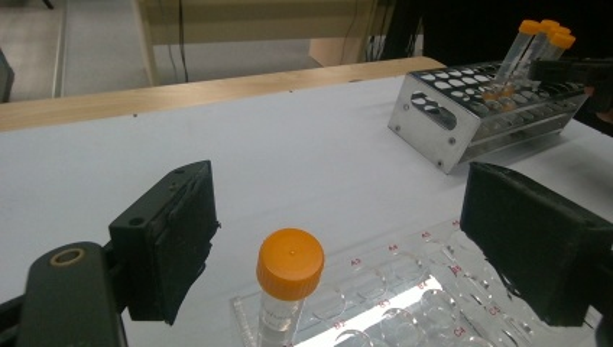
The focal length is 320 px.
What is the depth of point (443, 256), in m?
0.17
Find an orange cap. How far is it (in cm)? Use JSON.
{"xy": [289, 259], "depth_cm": 9.7}
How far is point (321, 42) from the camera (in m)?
2.25
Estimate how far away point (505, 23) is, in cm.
112.9
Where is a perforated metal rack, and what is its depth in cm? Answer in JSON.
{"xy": [456, 125], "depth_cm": 33.0}
